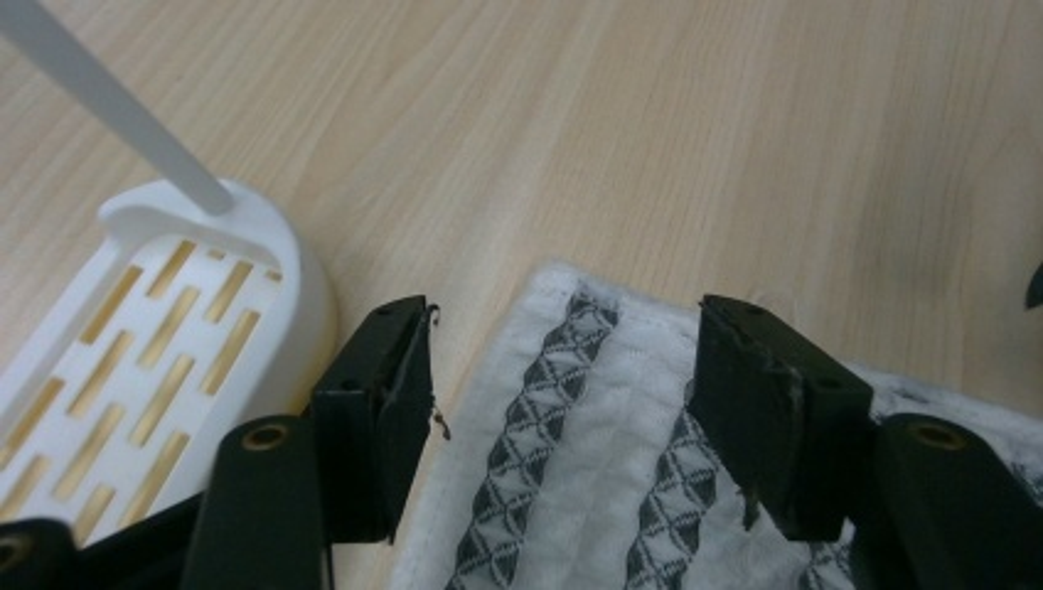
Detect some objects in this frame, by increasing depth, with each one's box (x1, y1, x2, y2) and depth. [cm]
1. white patterned cloth: [391, 263, 1043, 590], 12.7 cm
2. white plastic basket: [0, 0, 337, 543], 13.2 cm

